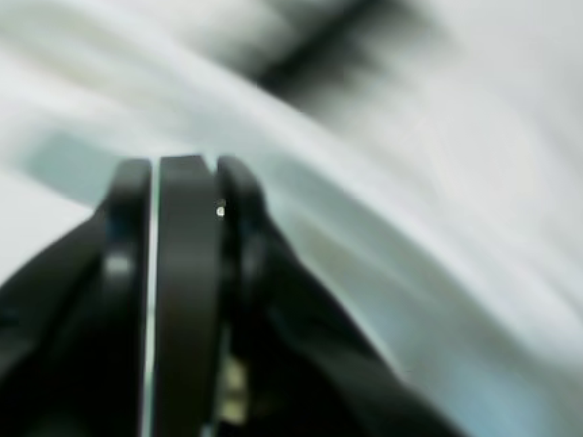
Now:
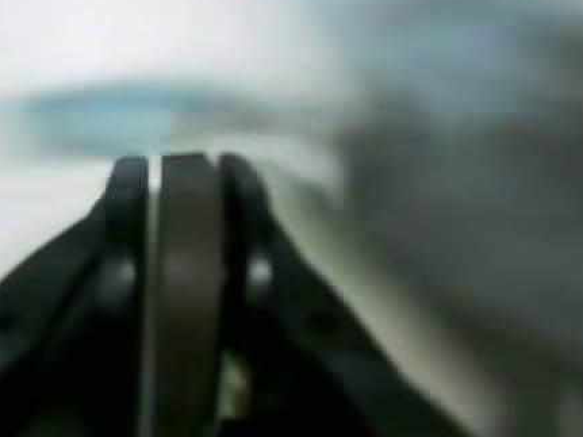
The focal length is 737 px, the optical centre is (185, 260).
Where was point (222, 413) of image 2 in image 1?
on the gripper
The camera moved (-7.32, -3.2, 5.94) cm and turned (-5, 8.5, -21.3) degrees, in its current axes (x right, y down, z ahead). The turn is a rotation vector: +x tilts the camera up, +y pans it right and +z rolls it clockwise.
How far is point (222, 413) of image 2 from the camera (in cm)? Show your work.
Same point in image 1: it moves with the camera, so can't triangulate
Depth ≈ 10.0 cm
